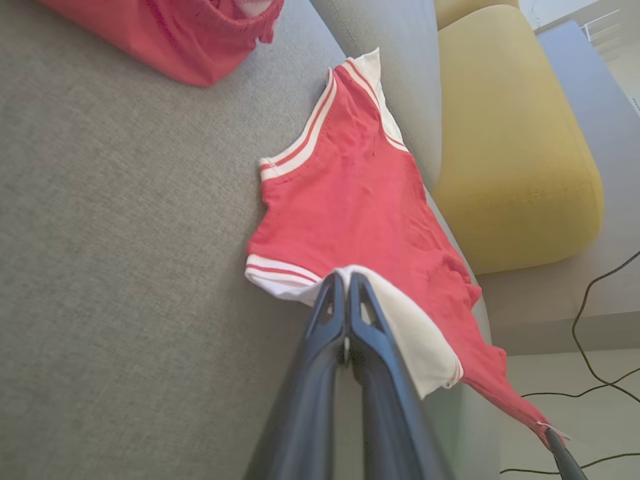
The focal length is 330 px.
When you look at this picture and think about how far things are from the camera, which would you say is nearer, the spot at (x=125, y=24) or the yellow pillow at pixel (x=511, y=133)?
[a] the spot at (x=125, y=24)
[b] the yellow pillow at pixel (x=511, y=133)

[a] the spot at (x=125, y=24)

Am I right that the spot at (x=276, y=51) is closer to the camera than the spot at (x=143, y=143), or not?
[a] No
[b] Yes

[a] No

Is the spot at (x=61, y=80) less than 9 centimetres from the camera?
[a] Yes
[b] No

[b] No

